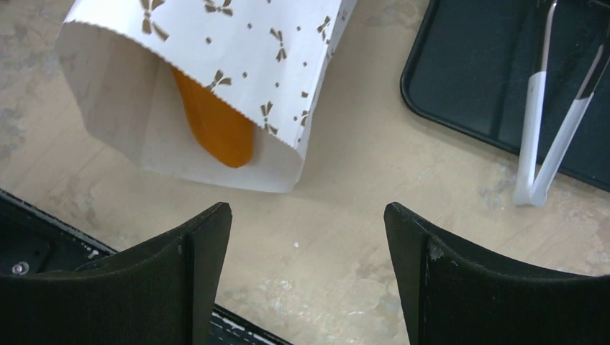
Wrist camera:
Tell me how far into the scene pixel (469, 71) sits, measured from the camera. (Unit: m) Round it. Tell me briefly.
Pixel (469, 71) appears at a camera distance of 0.36 m.
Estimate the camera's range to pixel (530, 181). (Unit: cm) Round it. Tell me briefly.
The distance between the lens and pixel (530, 181) is 31 cm.
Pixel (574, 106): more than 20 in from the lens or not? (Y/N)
N
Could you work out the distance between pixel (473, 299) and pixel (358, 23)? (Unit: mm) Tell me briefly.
The direct distance between pixel (473, 299) and pixel (358, 23) works out to 362 mm.
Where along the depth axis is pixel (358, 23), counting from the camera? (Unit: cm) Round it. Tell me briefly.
From where the picture was taken, pixel (358, 23) is about 37 cm away.
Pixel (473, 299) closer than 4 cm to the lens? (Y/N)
N
